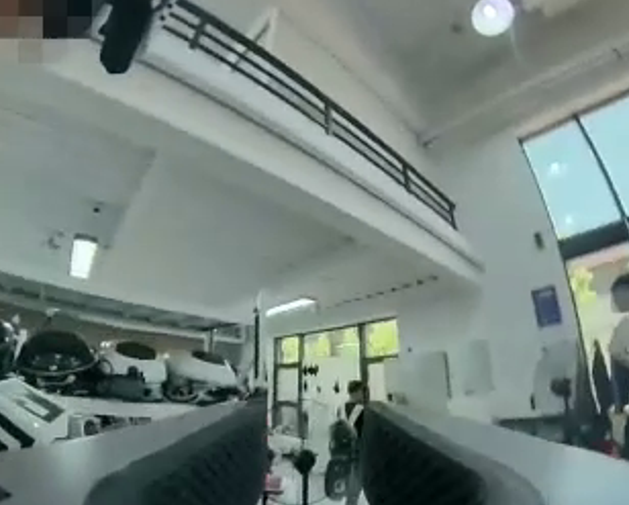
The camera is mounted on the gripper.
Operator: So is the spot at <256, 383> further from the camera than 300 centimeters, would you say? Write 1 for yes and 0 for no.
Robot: 0
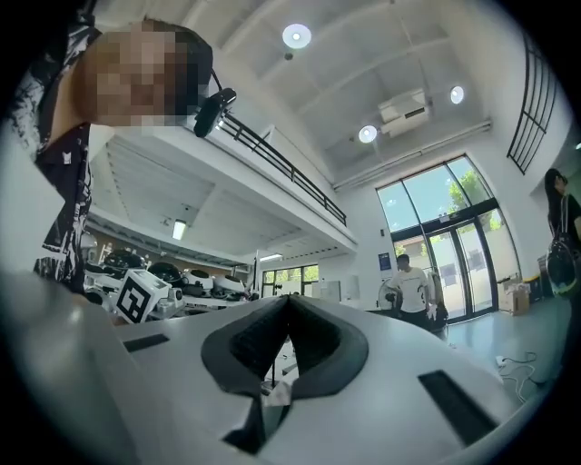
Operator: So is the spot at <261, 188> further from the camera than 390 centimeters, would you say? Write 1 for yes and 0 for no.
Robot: 0
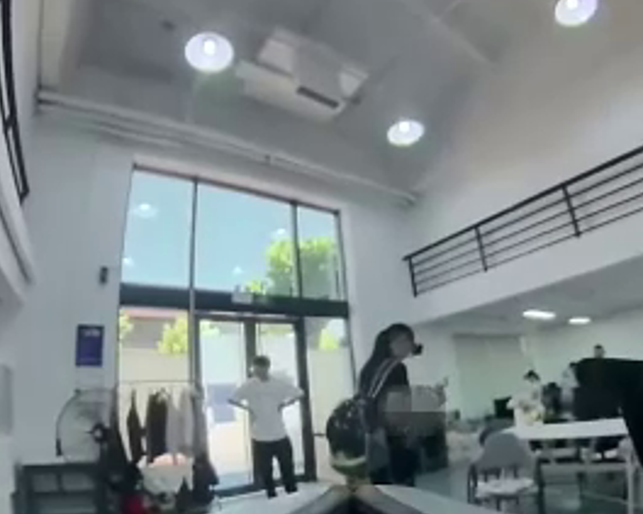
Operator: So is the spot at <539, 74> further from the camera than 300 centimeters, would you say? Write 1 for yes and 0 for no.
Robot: 1
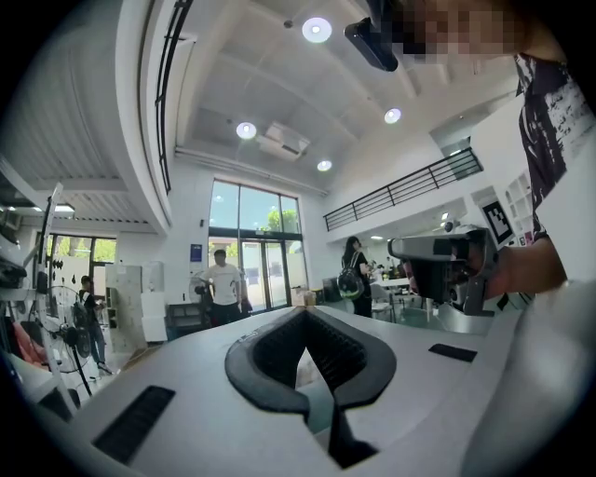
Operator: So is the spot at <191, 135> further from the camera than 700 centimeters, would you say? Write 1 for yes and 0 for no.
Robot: 0
